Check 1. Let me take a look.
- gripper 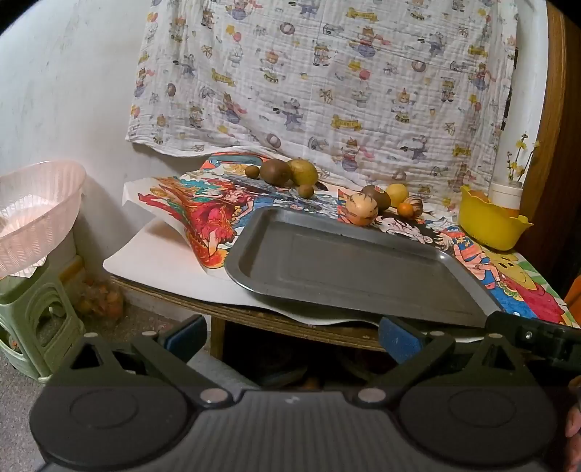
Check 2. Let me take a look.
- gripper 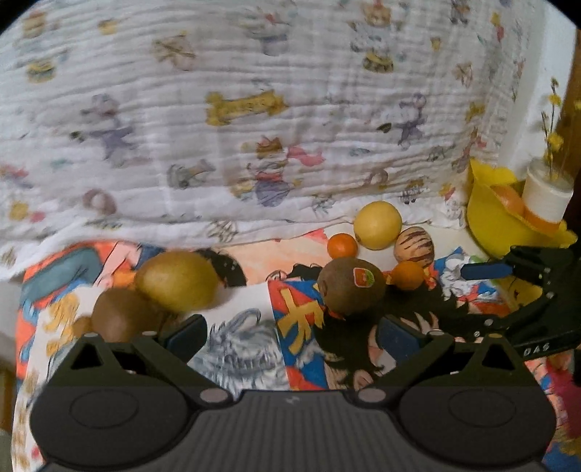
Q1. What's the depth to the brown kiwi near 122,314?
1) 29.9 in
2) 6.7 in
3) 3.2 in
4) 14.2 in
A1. 2

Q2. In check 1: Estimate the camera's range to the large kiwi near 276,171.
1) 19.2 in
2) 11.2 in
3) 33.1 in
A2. 1

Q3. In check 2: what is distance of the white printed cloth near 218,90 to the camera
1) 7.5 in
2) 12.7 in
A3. 1

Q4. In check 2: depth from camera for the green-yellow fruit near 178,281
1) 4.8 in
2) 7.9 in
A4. 2

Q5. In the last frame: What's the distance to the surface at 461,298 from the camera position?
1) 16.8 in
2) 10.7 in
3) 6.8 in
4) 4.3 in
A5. 2

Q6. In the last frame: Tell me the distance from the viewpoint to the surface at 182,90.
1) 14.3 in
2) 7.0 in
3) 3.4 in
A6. 2

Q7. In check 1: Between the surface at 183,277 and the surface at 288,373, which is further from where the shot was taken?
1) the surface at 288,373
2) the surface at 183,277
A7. 1

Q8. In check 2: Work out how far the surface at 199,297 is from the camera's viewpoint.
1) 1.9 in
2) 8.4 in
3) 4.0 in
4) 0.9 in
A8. 2

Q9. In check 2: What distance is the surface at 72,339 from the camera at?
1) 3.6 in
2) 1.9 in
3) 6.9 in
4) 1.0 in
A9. 3

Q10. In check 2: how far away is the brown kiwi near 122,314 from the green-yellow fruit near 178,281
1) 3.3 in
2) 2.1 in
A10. 2

